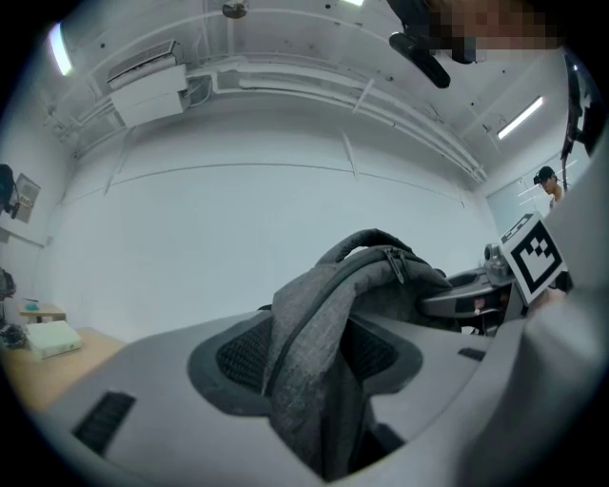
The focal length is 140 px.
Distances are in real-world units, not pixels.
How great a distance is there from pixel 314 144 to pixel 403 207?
41.29 inches

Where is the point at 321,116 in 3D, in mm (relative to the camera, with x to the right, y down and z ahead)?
(194, -1543, 1408)

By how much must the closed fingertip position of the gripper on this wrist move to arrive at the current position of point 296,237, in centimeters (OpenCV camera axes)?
(-6.3, -9.1, 79.4)

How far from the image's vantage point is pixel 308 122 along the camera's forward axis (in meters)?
1.314

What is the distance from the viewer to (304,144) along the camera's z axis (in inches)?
46.25

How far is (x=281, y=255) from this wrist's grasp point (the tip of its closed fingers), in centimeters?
76.0

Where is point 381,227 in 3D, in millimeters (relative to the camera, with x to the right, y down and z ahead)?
(607, -123, 1070)

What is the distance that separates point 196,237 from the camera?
0.771 meters

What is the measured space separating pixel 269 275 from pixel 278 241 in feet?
0.702

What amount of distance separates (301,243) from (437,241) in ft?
4.791

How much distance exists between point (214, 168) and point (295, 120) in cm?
103.3

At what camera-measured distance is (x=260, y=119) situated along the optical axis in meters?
1.195

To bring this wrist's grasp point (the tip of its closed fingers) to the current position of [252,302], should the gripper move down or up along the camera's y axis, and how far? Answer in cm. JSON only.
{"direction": "down", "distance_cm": 28.3}

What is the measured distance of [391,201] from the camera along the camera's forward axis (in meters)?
1.187

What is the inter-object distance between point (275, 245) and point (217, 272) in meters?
0.378

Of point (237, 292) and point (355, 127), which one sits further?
point (355, 127)

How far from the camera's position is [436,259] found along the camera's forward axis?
1.141 metres

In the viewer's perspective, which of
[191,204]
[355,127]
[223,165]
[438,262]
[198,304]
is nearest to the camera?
[198,304]

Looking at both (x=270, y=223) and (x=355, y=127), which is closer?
(x=270, y=223)

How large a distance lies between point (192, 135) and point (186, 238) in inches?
43.43

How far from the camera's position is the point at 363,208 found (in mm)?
1080

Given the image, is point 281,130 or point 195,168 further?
point 281,130

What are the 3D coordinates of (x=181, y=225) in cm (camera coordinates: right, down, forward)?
(-80.7, -11.3, 76.4)

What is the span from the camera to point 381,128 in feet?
5.396

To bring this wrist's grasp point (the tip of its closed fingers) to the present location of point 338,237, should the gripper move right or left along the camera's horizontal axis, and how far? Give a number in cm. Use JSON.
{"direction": "right", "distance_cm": 21.8}

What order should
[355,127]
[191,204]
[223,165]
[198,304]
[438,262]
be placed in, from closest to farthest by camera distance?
[198,304] → [191,204] → [223,165] → [438,262] → [355,127]

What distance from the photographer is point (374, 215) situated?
1.088 m
